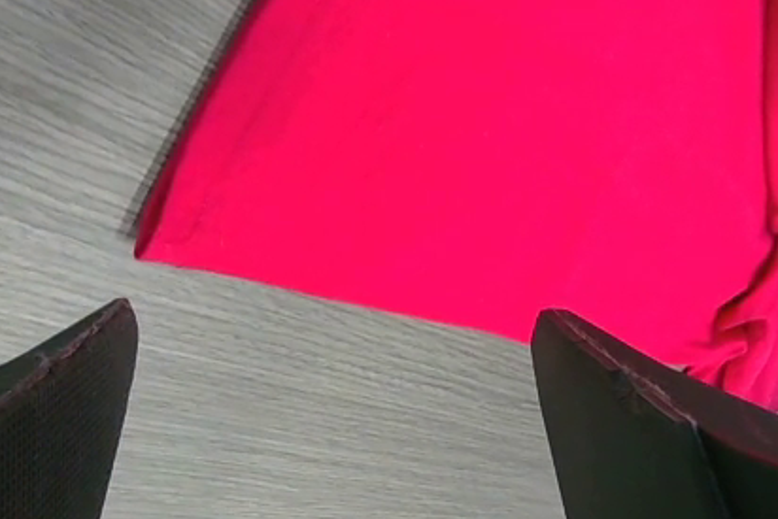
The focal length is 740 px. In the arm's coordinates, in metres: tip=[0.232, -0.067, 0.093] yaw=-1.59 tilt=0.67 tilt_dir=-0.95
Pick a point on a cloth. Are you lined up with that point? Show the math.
Cloth: at (595, 42)
Where the gripper would land if lowered straight down: (189, 175)
Offset right in the image ≈ 0.161 m
Offset up in the image ≈ 0.017 m
Image right, in the arm's axes = (cos(yaw), sin(yaw)) = (cos(-1.59), sin(-1.59)) = (-0.019, -1.000)
Image up, in the arm's axes = (-sin(yaw), cos(yaw)) = (1.000, -0.019)
Move = offset right * image right + offset up * image up = 0.161 * (-0.019, -1.000) + 0.017 * (1.000, -0.019) = (0.014, -0.161) m
Goal = tip + move = (0.232, -0.067) + (0.014, -0.161) = (0.246, -0.228) m
Distance to move = sqrt(0.014^2 + (-0.161)^2) = 0.162 m
Lined up (within 0.02 m)? 0.162 >= 0.02, so no
